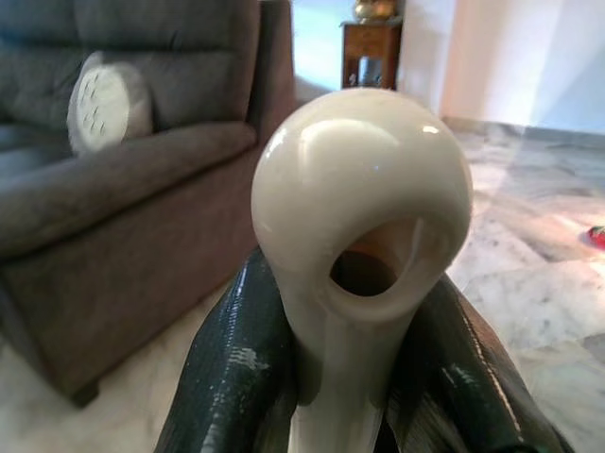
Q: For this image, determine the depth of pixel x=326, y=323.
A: 5.8 centimeters.
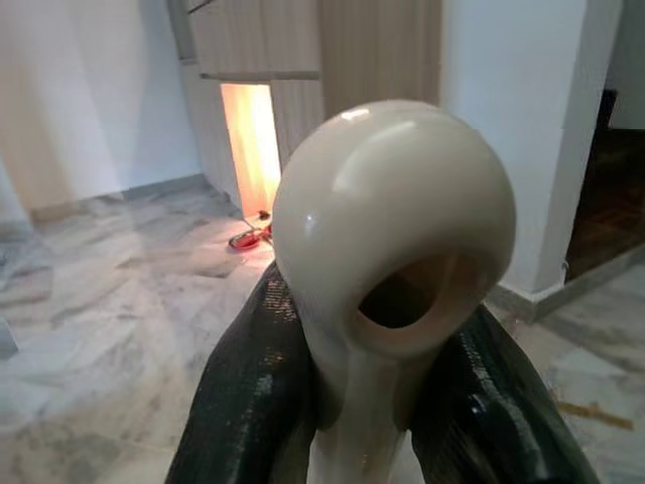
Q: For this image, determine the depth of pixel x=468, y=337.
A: 6.6 centimeters.
